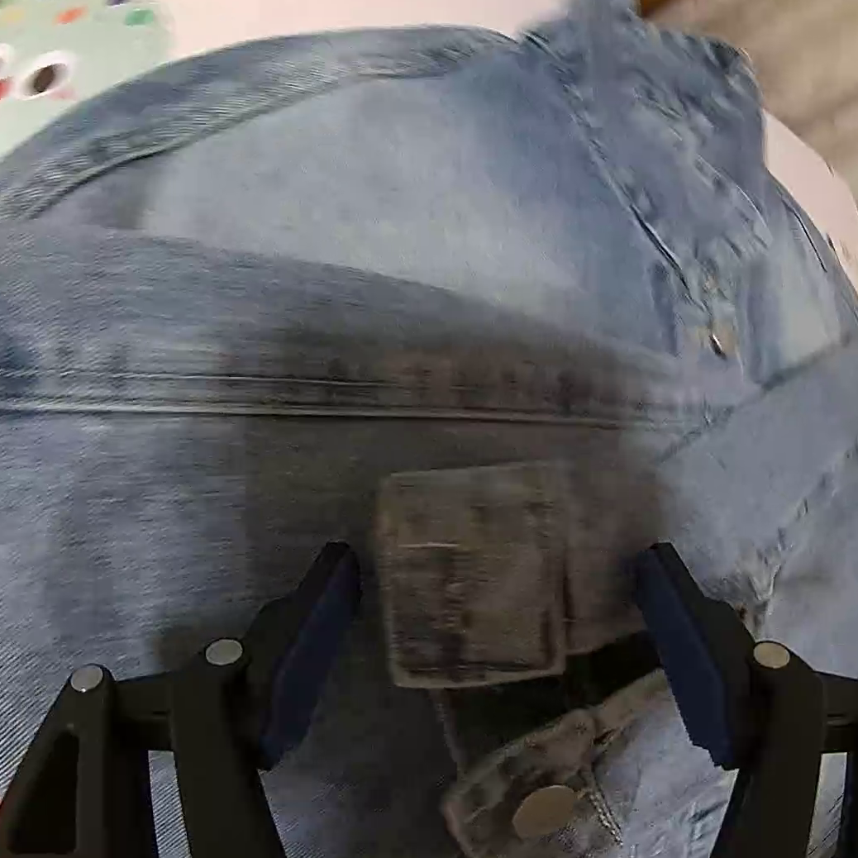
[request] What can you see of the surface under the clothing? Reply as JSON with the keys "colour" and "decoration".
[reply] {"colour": "pale, whitish-pink", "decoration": "a light green cartoon character with eyes and coloured spots in the top left corner"}
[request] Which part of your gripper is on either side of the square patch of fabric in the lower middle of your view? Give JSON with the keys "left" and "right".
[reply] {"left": "one dark gripper jaw", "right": "the other dark gripper jaw"}
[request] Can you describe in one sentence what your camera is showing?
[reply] A blue denim garment with stitched seams and metal buttons lies spread out beneath the two dark jaws of my gripper.
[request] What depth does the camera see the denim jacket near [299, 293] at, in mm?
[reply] 113
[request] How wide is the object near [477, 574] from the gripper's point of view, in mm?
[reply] 41
